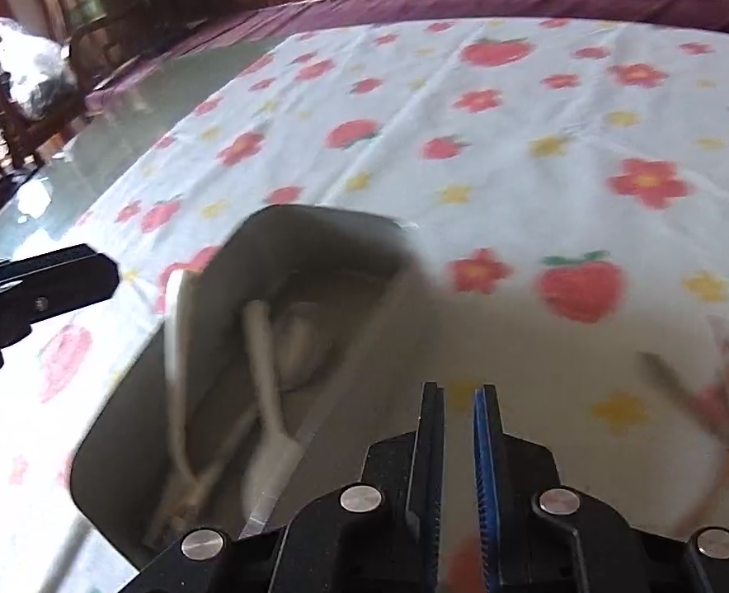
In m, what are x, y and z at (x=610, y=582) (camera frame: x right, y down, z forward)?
(0.032, 0.041, 0.057)

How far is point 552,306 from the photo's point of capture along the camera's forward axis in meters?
0.26

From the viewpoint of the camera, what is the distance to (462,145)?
1.262ft

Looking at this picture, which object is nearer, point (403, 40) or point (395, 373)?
point (395, 373)

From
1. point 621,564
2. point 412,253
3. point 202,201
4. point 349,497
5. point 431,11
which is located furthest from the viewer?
point 431,11

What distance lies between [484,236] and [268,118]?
32.8 centimetres

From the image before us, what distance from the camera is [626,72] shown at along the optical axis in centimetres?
39.8

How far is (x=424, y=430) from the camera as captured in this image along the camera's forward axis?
0.10m

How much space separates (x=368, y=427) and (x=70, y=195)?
583 millimetres

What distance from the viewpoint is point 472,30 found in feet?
1.82

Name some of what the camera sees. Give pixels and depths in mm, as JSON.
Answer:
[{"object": "tray", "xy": [329, 232], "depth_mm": 301}]

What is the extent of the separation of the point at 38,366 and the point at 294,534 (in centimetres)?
41.1

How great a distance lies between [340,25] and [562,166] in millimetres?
932

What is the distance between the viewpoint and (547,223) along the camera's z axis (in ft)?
0.99

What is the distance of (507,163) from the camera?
352 millimetres

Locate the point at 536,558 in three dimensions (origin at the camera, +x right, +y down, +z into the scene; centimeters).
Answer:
(2.5, 4.2, 6.9)

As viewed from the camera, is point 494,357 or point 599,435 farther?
point 494,357

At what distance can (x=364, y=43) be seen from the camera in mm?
617
